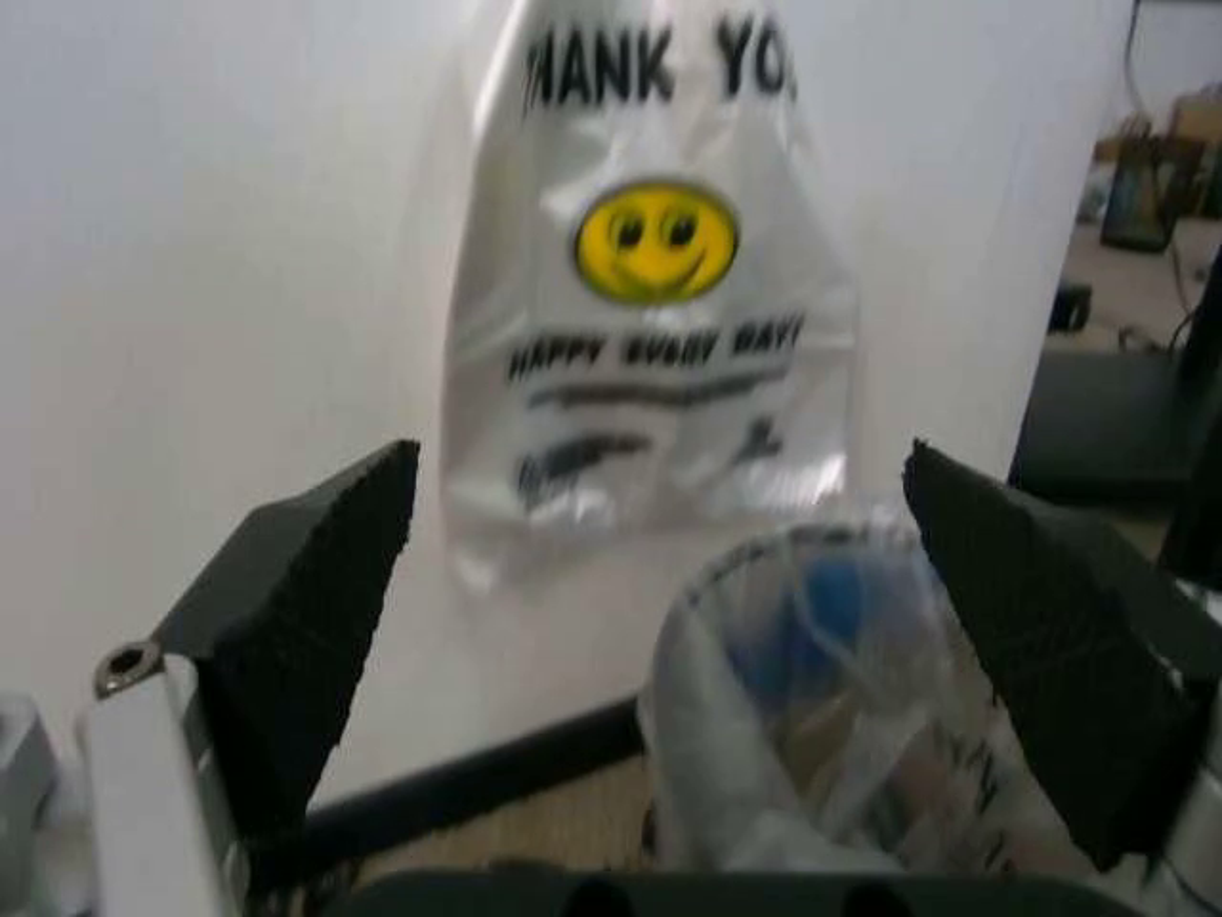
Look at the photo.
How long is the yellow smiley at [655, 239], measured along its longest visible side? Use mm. 108 mm.
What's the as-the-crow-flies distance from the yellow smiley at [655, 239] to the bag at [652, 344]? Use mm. 53 mm.
